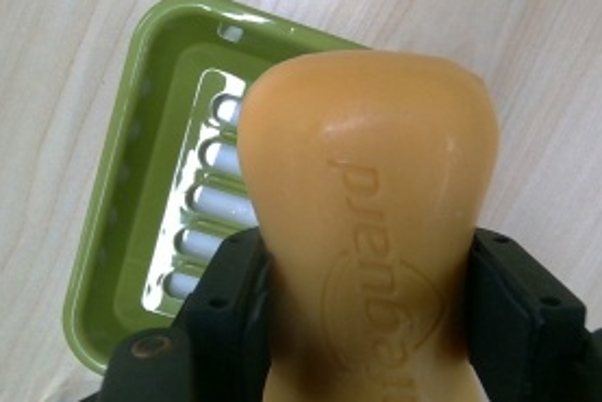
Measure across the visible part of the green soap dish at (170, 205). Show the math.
Real size ≈ 12.3 cm
Opposite edges: (67, 339), (262, 13)
Size in pixels = sqrt((262 - 67)^2 + (339 - 13)^2) = 380 px
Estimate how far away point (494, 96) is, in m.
0.19
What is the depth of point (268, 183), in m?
0.08
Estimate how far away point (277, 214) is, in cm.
7.8
